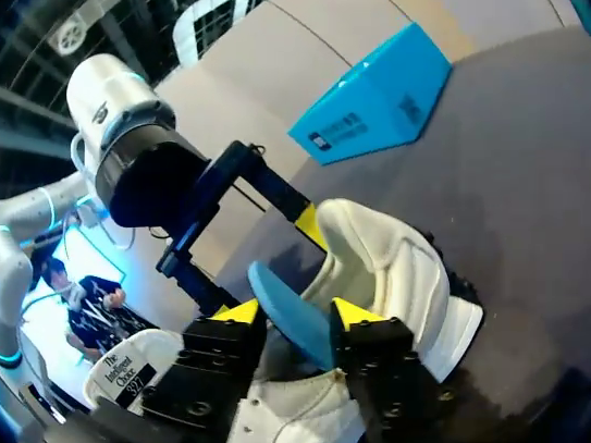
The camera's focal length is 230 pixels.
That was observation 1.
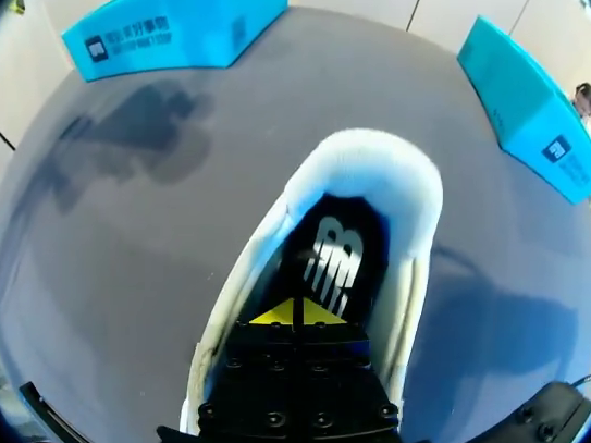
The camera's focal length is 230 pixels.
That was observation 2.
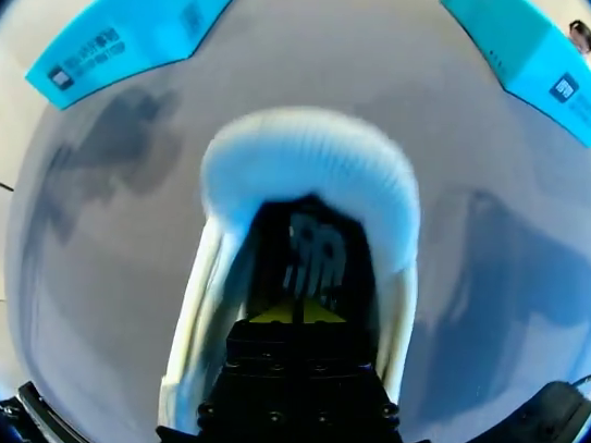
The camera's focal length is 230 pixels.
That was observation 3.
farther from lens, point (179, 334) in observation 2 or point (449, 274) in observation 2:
Point (449, 274) in observation 2
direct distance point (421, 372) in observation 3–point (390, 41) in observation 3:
327 mm
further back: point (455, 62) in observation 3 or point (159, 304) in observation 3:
Point (455, 62) in observation 3
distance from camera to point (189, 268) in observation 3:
149 mm
